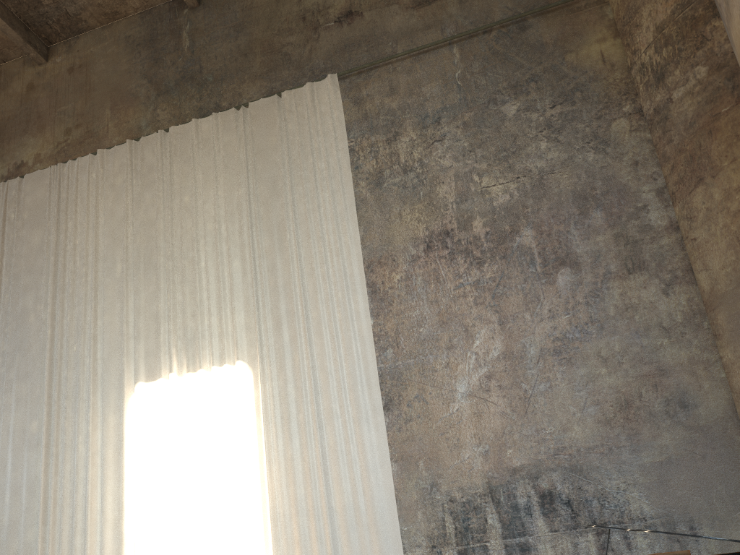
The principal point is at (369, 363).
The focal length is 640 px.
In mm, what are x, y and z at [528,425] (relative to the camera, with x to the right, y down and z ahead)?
(1897, 740, 7595)

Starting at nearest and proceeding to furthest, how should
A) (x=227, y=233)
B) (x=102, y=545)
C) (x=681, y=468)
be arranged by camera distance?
(x=681, y=468)
(x=102, y=545)
(x=227, y=233)

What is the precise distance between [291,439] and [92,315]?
3.91 meters

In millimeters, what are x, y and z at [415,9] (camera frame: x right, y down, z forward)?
(694, -5444, 9757)

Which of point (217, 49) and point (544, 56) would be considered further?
point (217, 49)

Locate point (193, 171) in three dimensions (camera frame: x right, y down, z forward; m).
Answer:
(-2.75, -2.99, 9.89)

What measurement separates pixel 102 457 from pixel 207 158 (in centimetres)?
477

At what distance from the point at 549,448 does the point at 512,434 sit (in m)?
0.46

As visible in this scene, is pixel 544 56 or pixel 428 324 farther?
pixel 544 56

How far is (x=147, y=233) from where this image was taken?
9848 millimetres

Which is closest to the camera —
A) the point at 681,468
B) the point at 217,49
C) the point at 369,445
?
the point at 681,468

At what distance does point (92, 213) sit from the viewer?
1030cm

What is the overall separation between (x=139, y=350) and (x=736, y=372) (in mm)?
7733

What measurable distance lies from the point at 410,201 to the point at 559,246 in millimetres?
2154

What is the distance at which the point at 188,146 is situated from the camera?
10078 mm

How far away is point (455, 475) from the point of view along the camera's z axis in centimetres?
768

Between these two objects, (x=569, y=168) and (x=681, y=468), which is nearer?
(x=681, y=468)

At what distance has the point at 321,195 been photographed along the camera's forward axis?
9130 millimetres

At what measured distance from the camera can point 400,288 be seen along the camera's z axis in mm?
8556

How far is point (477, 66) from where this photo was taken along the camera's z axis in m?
9.16

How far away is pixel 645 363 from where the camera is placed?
7410 mm

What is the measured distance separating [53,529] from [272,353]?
3.95 meters

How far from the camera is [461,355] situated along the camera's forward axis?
26.5 feet
